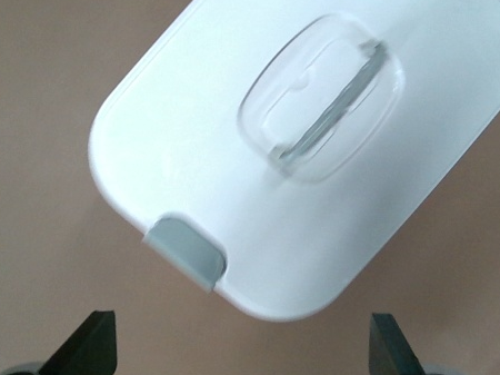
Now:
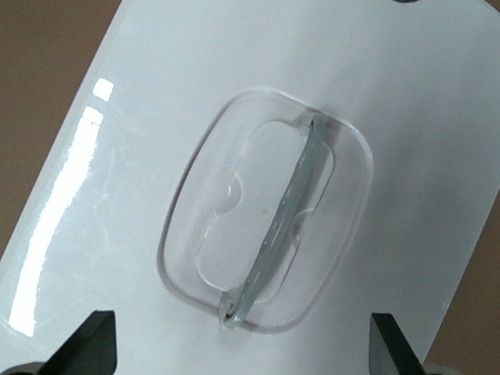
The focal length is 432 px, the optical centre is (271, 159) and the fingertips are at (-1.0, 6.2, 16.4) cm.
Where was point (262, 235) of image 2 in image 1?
[320, 112]
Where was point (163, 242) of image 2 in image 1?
[245, 98]
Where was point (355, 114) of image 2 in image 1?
[403, 53]
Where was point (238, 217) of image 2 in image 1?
[303, 97]
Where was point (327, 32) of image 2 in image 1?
out of view
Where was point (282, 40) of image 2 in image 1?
out of view
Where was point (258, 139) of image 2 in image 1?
[332, 49]
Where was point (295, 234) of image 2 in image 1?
[336, 121]
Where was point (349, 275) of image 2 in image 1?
[362, 162]
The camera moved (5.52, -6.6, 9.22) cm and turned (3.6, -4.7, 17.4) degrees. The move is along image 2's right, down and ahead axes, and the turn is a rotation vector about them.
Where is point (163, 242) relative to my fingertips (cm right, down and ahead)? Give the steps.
Match in image 1: (245, 98)
Lens distortion: small
Corrected for the turn = (245, 98) rotated by (-3.6, 4.7, -17.4) degrees = (267, 130)
Shift in y = 130 − 242 = -112 px
Pixels from centre = 130 − 159 = -29 px
Depth = (focal length × move down − pixels from centre × move ahead) ÷ shift = (432 × (-6.6) − (-29) × 9.22) ÷ (-112) = (-2851.2 − (-267.38)) ÷ (-112) = -2583.82 ÷ (-112) = 23.1 cm
Right of the camera = (x − centre x) × depth ÷ focal length = (163 − 271) × 23.1 ÷ 432 = -5.8 cm
Down from the camera = (y − centre y) × depth ÷ focal length = (242 − 159) × 23.1 ÷ 432 = 4.4 cm
From the fingertips = (right, down, depth) − fingertips = (-5.8, 4.4, 23.1) − (-1.0, 6.2, 16.4) = (-4.8, -1.8, 6.7) cm
Would closing now pinch that exact spot? no
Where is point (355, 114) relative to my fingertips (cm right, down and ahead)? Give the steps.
Match in image 1: (403, 53)
Lens distortion: small
Corrected for the turn = (403, 53) rotated by (-3.6, 4.7, -17.4) degrees = (405, 39)
Shift in y = 39 − 114 = -75 px
Pixels from centre = 39 − 159 = -120 px
Depth = (focal length × move down − pixels from centre × move ahead) ÷ shift = (432 × (-6.6) − (-120) × 9.22) ÷ (-75) = (-2851.2 − (-1106.4)) ÷ (-75) = -1744.8 ÷ (-75) = 23.3 cm
Right of the camera = (x − centre x) × depth ÷ focal length = (355 − 271) × 23.3 ÷ 432 = 4.5 cm
Down from the camera = (y − centre y) × depth ÷ focal length = (114 − 159) × 23.3 ÷ 432 = -2.4 cm
From the fingertips = (right, down, depth) − fingertips = (4.5, -2.4, 23.3) − (-1.0, 6.2, 16.4) = (5.5, -8.6, 6.9) cm
Would closing now pinch that exact spot? no
